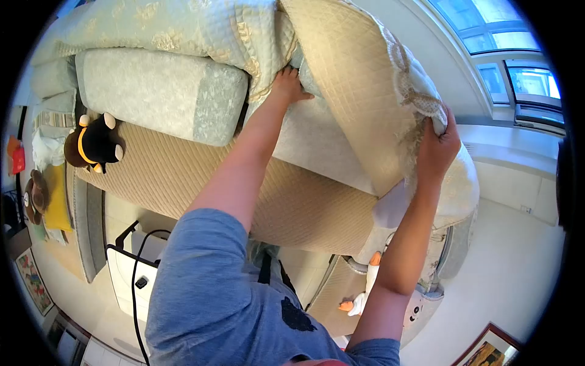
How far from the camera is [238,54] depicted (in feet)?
1.38

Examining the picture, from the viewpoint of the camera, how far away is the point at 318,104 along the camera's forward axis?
1.831 ft

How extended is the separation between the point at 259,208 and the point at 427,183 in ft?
2.40

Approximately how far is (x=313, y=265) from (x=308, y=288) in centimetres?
28.4

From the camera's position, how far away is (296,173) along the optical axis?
89.5 centimetres

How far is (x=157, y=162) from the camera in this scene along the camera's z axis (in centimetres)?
71.2

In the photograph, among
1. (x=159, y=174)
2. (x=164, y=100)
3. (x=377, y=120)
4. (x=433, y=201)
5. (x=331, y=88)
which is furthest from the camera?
(x=159, y=174)

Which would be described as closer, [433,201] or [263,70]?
[433,201]

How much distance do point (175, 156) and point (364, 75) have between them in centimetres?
79.6

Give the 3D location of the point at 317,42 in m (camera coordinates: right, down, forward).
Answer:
(0.070, -0.317, 0.329)

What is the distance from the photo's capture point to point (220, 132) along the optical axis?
2.055ft

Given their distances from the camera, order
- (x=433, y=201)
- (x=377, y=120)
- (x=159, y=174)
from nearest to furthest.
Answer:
(x=433, y=201) < (x=377, y=120) < (x=159, y=174)

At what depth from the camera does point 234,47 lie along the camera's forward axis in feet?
1.31

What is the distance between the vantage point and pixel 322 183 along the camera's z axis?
935mm

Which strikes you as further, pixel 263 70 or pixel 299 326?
pixel 263 70

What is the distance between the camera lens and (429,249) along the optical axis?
102.8cm

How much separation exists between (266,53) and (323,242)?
94.0cm

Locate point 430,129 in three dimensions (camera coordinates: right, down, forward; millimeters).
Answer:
(210, -78, 202)

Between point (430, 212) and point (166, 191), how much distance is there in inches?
37.71

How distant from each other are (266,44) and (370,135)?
367 millimetres

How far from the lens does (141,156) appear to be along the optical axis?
2.243 ft

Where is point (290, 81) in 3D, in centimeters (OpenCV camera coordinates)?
(1.3, -29.4, 48.1)

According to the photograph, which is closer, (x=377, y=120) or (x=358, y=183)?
(x=377, y=120)
